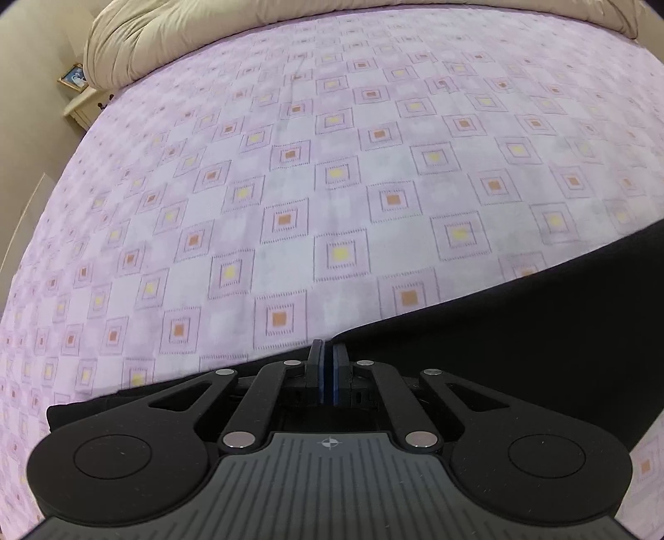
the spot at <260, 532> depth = 3.6 centimeters.
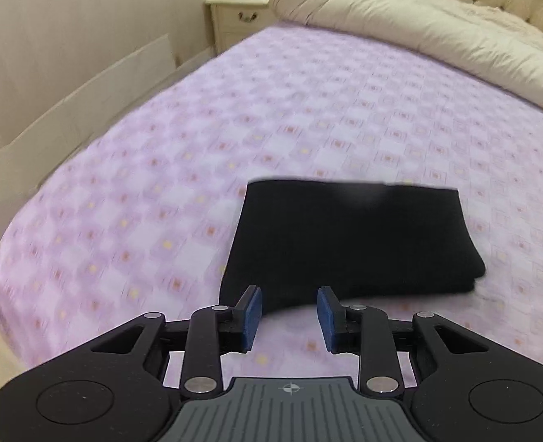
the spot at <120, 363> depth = 6.4 centimeters.
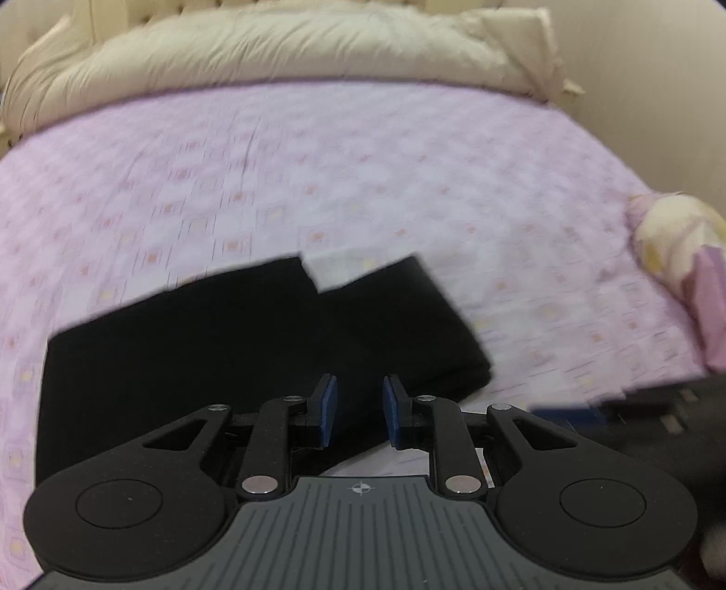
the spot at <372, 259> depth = 30.9 centimeters.
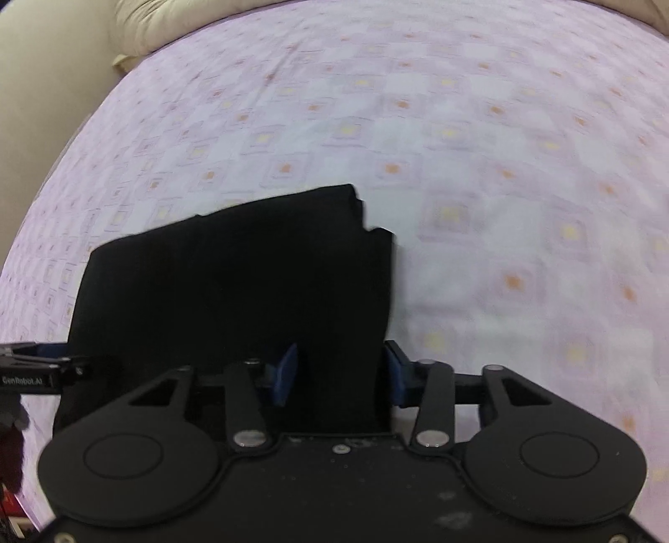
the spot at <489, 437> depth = 5.3 centimeters.
